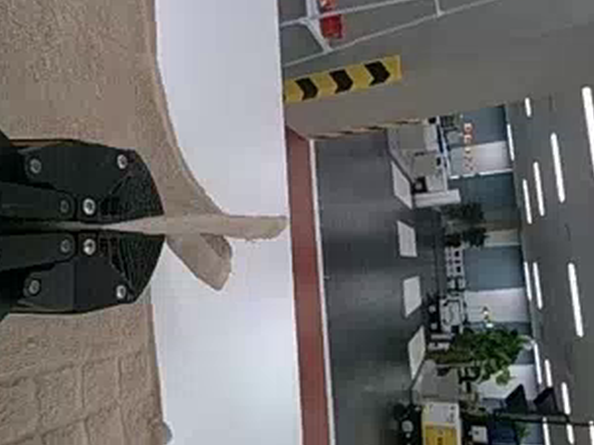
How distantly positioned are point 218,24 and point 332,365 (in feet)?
10.32

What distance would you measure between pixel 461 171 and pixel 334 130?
8.83 m

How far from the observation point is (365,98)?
2.36m

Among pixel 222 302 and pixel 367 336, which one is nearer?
pixel 222 302

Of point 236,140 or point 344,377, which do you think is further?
point 344,377

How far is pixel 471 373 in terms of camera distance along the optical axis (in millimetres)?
7858

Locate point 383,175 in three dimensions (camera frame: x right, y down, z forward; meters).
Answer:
(1.201, -0.653, 5.886)

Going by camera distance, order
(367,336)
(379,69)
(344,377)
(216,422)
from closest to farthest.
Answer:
(216,422)
(379,69)
(344,377)
(367,336)

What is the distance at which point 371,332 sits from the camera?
4.47 m

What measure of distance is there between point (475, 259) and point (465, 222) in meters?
0.99

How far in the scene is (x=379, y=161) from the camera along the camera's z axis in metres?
5.79

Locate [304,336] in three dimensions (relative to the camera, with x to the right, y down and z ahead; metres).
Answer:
(0.056, 0.770, 2.883)

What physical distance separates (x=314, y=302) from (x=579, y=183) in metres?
5.62

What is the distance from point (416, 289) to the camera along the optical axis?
7484mm

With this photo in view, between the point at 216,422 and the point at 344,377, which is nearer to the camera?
the point at 216,422

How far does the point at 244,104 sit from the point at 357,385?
3.74m

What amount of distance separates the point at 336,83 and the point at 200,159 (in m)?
1.93

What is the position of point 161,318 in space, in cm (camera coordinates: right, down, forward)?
(-10.9, 7.8, 34.6)

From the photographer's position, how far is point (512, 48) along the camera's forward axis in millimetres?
1896

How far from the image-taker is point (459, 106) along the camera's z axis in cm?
255.4

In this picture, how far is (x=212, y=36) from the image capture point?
1.494ft

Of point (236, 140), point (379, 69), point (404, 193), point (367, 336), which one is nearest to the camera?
point (236, 140)

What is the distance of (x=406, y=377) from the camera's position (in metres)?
5.89
